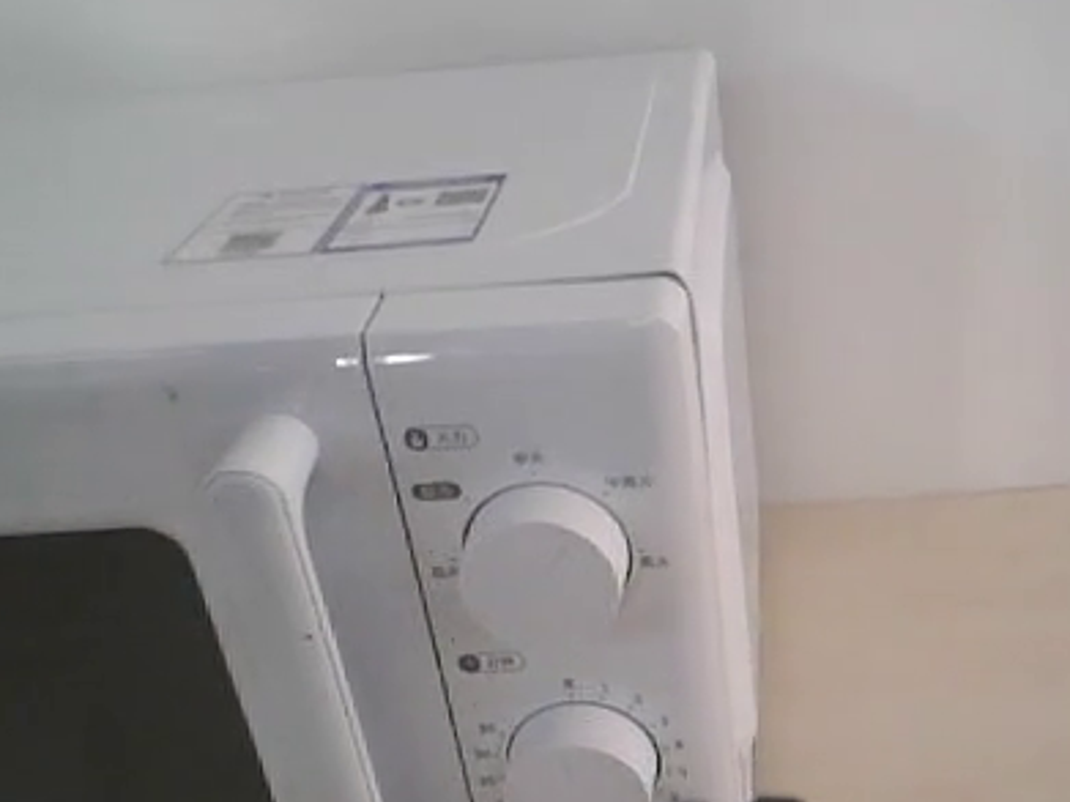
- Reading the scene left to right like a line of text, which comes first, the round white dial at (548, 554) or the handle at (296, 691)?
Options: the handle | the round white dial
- the handle
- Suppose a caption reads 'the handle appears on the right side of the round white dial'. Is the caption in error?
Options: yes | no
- yes
